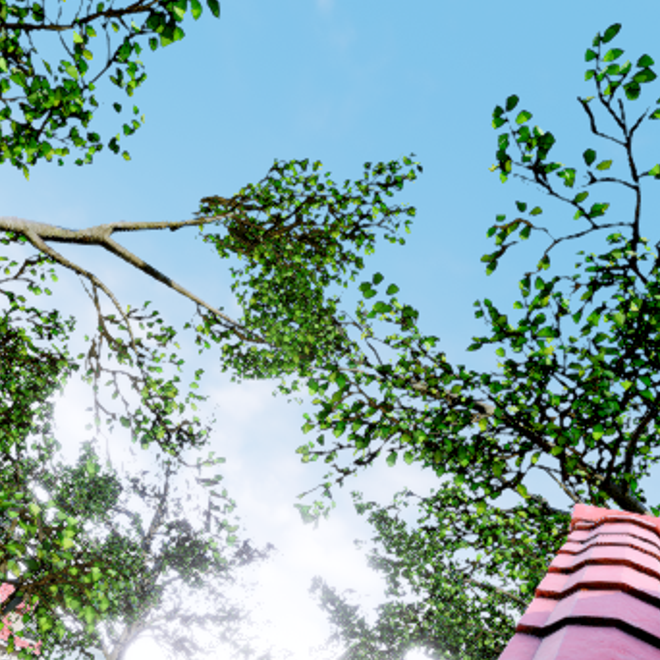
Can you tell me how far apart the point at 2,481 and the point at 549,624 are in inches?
762

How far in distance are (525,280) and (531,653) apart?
7.32 m

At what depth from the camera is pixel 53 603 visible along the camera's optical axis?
49.4 ft

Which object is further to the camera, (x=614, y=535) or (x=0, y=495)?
(x=0, y=495)

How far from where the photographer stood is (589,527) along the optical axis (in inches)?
149

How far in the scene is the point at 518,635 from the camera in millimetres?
1987

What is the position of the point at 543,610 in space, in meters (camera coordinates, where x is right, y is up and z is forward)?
(0.77, -1.04, 2.20)

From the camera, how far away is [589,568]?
2.59 metres

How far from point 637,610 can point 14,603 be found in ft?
63.9

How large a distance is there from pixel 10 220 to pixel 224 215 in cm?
269

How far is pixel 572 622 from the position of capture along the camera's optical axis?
6.45ft

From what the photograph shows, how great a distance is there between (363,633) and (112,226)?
49.6 ft

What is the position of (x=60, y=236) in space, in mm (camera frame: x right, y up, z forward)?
(-3209, 1045, 7293)

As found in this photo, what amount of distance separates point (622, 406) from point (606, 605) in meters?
7.65

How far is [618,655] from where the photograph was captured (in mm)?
1669

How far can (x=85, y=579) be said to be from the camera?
454 cm

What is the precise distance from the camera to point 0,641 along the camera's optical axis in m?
32.6

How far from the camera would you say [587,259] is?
49.1 feet

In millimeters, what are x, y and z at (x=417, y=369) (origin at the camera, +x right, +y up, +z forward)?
(1146, -620, 8554)
